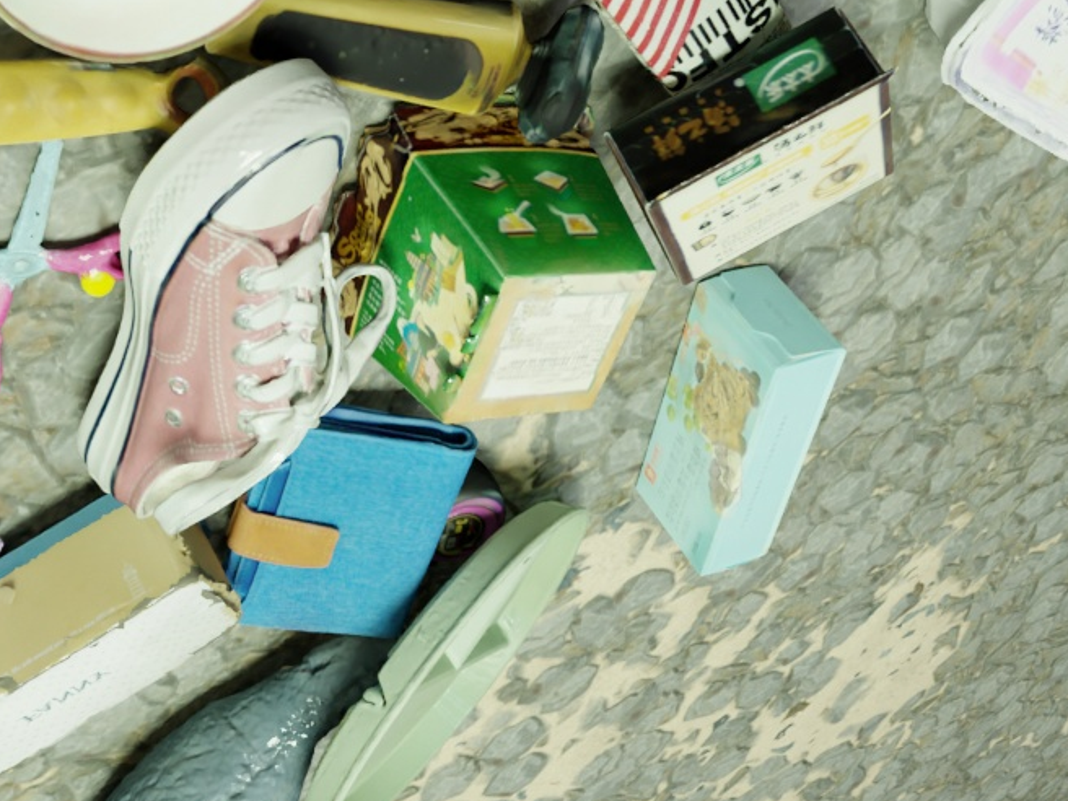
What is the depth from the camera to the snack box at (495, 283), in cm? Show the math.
Opposite edges: (340, 262), (651, 262)
Actual size parallel to the image plane ≈ 13.3 cm
Apparent size = 651 − 340 = 311 px
Focal length ≈ 1490 px
Distance from the camera = focal length × actual size / apparent size = 1490 × 13.3 / 311 = 63.7 cm
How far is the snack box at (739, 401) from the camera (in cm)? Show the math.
Opposite edges: (786, 284), (693, 568)
Actual size parallel to the image plane ≈ 16.9 cm
Apparent size = √((786 − 693)² + (568 − 284)²) = 299 px
Distance from the camera = focal length × actual size / apparent size = 1490 × 16.9 / 299 = 84.2 cm
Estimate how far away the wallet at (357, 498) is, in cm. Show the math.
Opposite edges: (241, 623), (472, 434)
Actual size parallel to the image plane ≈ 14.7 cm
Apparent size = √((472 − 241)² + (623 − 434)²) = 298 px
Distance from the camera = focal length × actual size / apparent size = 1490 × 14.7 / 298 = 73.5 cm
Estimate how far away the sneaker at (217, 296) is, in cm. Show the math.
Opposite edges: (352, 122), (88, 473)
Actual size parallel to the image plane ≈ 16.9 cm
Apparent size = √((352 − 88)² + (473 − 122)²) = 439 px
Distance from the camera = focal length × actual size / apparent size = 1490 × 16.9 / 439 = 57.4 cm
